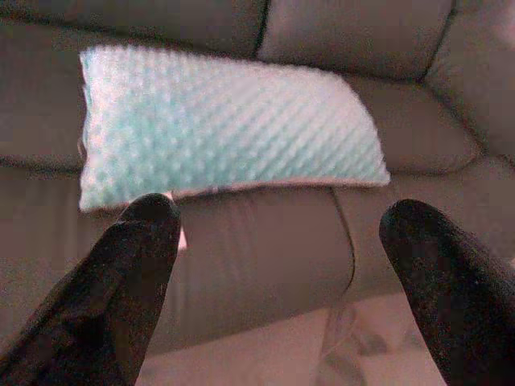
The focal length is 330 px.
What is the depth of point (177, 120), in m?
0.366
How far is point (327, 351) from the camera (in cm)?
84.7
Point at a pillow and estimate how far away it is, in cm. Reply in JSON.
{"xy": [217, 121], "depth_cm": 39.0}
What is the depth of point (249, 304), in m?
0.406
